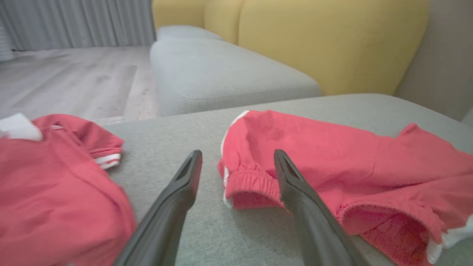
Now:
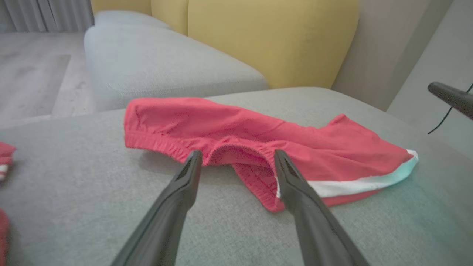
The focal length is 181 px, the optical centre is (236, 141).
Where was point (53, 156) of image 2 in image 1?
[150, 149]
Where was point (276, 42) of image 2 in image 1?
[332, 48]
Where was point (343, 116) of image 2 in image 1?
[415, 125]
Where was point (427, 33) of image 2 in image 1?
out of view
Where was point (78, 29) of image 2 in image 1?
[142, 43]
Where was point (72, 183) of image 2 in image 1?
[170, 172]
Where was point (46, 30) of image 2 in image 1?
[117, 45]
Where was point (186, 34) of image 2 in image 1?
[236, 43]
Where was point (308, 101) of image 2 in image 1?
[373, 109]
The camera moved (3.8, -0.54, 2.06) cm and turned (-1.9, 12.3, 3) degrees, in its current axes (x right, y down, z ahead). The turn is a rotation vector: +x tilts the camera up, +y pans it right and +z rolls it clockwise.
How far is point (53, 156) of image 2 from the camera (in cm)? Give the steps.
Match in image 1: (150, 149)
Lens distortion: too large to triangulate
Depth ≈ 18.5 cm
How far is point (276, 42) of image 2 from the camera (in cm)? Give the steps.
Match in image 1: (332, 48)
Lens distortion: small
Without the rotation = (332, 48) rotated by (1.9, -12.3, -3) degrees = (283, 45)
Parallax in x = 283 - 276 = 7 px, too small to triangulate
Depth ≈ 68.4 cm
